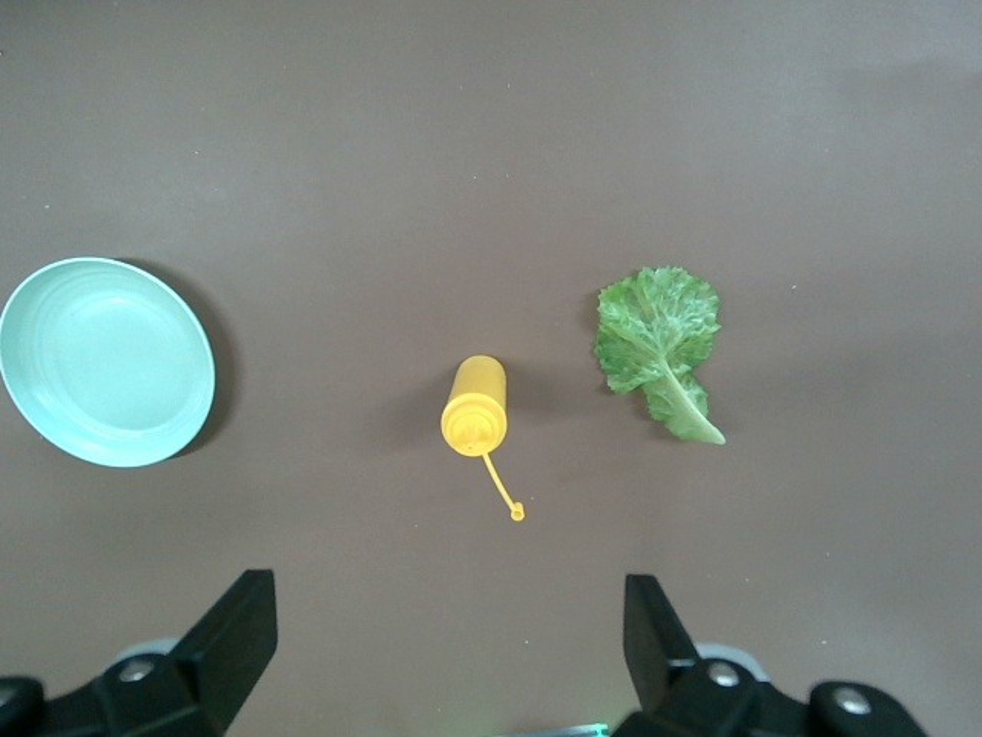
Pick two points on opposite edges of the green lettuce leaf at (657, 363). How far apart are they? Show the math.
Real size ≈ 13.8 cm
Edge pixels: (653, 269), (661, 421)
Size in pixels = √((661 - 653)² + (421 - 269)²) = 152 px
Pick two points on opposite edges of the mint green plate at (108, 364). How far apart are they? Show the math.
Real size ≈ 19.8 cm
Edge pixels: (107, 260), (107, 465)
Size in pixels = 465 - 260 = 205 px
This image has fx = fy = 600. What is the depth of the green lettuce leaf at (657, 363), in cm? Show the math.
Distance = focal length · real size / size in pixels = 600 · 13.8 / 152 = 54.5 cm
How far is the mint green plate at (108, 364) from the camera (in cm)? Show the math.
Distance = focal length · real size / size in pixels = 600 · 19.8 / 205 = 58.0 cm
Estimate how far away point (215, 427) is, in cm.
58.1
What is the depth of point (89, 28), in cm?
49.0
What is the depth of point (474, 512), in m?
0.599
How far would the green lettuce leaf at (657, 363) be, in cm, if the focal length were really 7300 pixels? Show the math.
Distance = focal length · real size / size in pixels = 7300 · 13.8 / 152 = 662.8 cm
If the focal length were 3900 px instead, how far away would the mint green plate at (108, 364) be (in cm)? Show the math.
Distance = focal length · real size / size in pixels = 3900 · 19.8 / 205 = 376.7 cm
